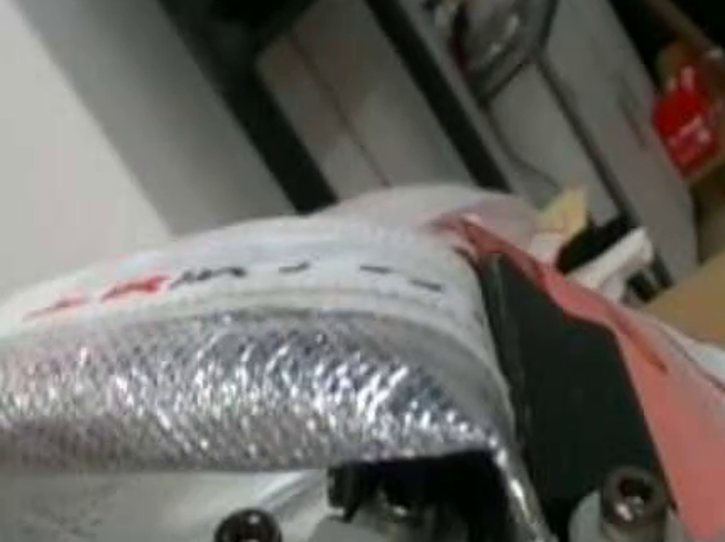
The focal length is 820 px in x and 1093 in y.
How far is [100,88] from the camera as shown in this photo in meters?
0.96

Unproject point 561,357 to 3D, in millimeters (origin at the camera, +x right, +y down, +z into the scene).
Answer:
(31, 10, 126)

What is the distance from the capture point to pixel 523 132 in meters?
1.89

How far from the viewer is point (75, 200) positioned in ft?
3.20

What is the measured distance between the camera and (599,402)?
118 mm

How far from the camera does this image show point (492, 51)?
1.89m

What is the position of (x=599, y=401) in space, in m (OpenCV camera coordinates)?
(0.035, 0.014, 0.118)

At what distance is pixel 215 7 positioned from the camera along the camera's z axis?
0.96m

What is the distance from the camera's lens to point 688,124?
2471 mm

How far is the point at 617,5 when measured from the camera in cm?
264.4

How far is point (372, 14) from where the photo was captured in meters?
1.45

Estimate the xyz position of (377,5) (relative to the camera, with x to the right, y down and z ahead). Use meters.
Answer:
(0.028, -0.347, 1.438)
